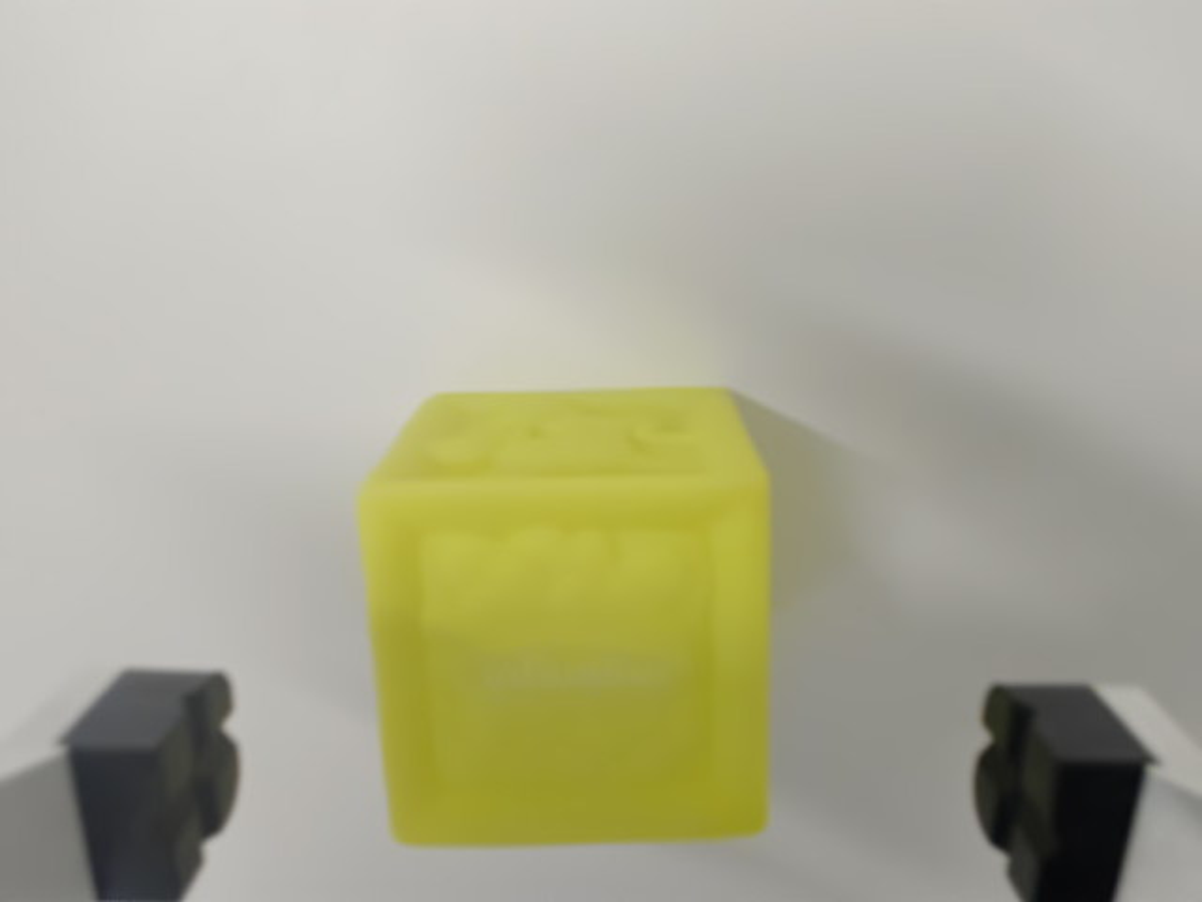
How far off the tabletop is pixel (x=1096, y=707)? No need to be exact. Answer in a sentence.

Its height is 76 millimetres.

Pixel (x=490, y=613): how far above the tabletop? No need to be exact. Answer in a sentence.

It's 50 millimetres up.

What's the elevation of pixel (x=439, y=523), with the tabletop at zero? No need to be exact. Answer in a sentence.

It's 49 millimetres up.

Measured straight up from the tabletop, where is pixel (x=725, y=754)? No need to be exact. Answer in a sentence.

Its height is 52 millimetres.

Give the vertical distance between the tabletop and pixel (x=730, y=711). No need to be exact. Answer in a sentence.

It's 51 millimetres up.

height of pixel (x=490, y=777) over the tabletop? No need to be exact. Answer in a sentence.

It's 51 millimetres up.

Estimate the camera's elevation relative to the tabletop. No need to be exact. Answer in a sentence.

The camera is at 168 millimetres.

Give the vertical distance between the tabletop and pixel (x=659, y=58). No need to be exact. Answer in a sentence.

Its height is 0 millimetres.

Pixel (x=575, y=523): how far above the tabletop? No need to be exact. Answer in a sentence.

Its height is 49 millimetres.

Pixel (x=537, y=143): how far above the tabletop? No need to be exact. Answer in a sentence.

Its height is 0 millimetres.

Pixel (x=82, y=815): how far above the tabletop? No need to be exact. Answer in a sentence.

It's 88 millimetres up.

